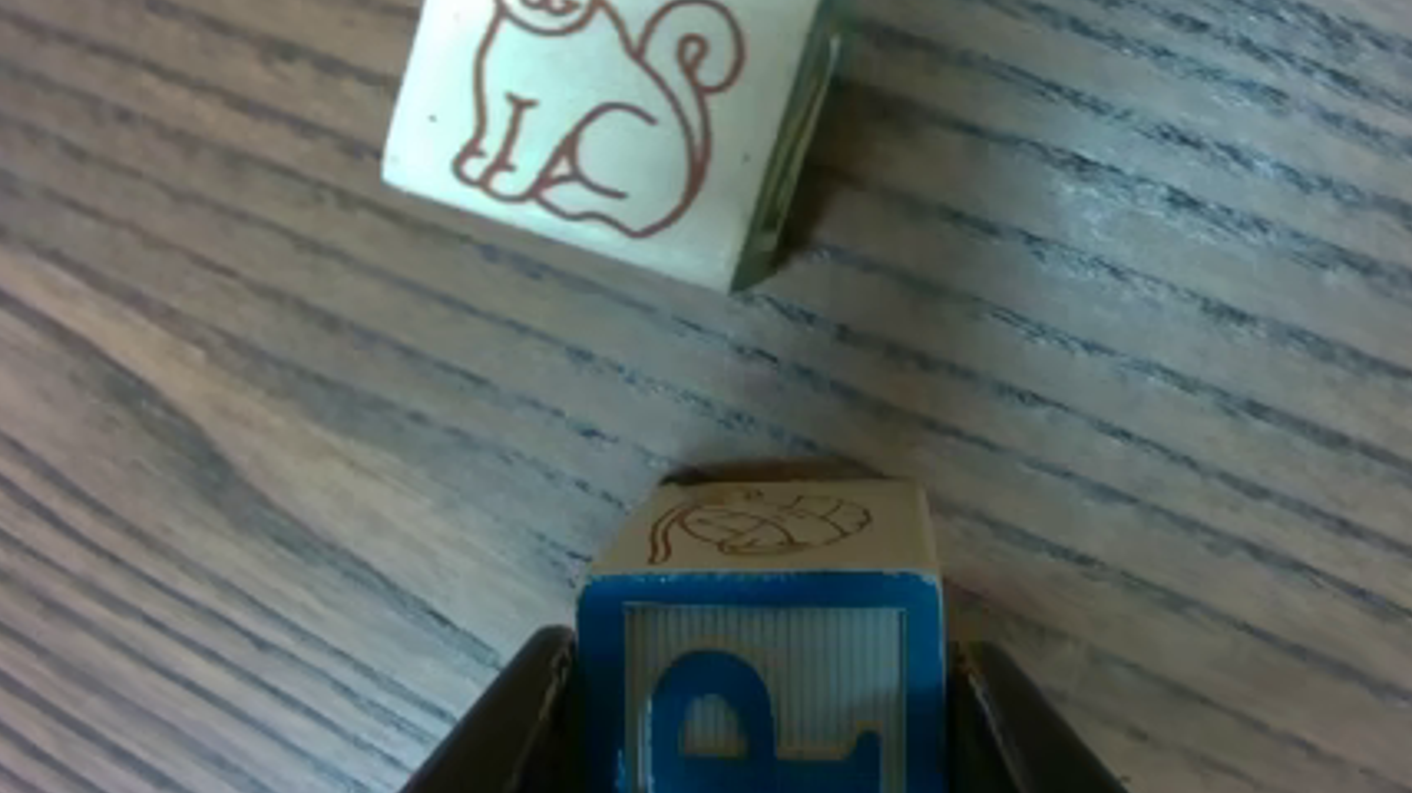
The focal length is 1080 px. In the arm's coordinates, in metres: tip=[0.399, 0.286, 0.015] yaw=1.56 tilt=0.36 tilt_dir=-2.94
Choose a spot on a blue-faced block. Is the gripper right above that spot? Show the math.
Blue-faced block: pixel (758, 606)
Where the gripper would land: (765, 699)
Gap right in the image ~ 0.001 m
Gap up in the image ~ 0.012 m
Image right, in the arm's axes = (cos(yaw), sin(yaw)) = (cos(1.56), sin(1.56)) = (0.011, 1.000)
Image up, in the arm's axes = (-sin(yaw), cos(yaw)) = (-1.000, 0.011)
Move = gap right * image right + gap up * image up = 0.001 * (0.011, 1.000) + 0.012 * (-1.000, 0.011) = (-0.012, 0.001) m
Goal = tip + move = (0.399, 0.286) + (-0.012, 0.001) = (0.387, 0.287) m
Distance to move = sqrt((-0.012)**2 + 0.001**2) = 0.012 m
Lined up (within 0.02 m)? 0.012 < 0.02, so yes
